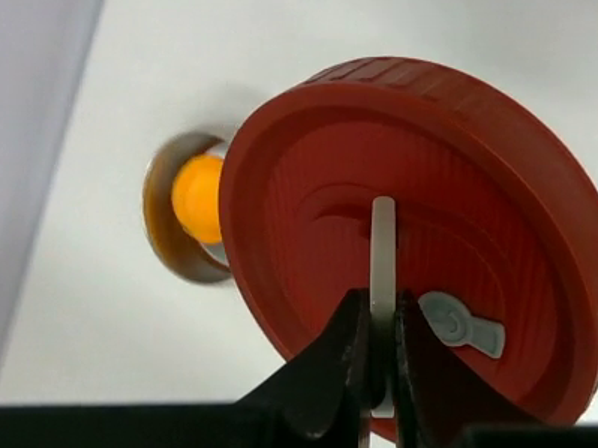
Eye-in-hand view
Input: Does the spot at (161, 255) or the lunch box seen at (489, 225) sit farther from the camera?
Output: the spot at (161, 255)
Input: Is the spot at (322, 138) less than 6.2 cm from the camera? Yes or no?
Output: no
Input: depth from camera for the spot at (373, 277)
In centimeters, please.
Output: about 12.8 cm
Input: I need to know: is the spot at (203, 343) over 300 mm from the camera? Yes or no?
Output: yes
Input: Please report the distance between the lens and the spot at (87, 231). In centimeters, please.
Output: about 55.4 cm
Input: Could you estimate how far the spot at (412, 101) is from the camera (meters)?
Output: about 0.121 m
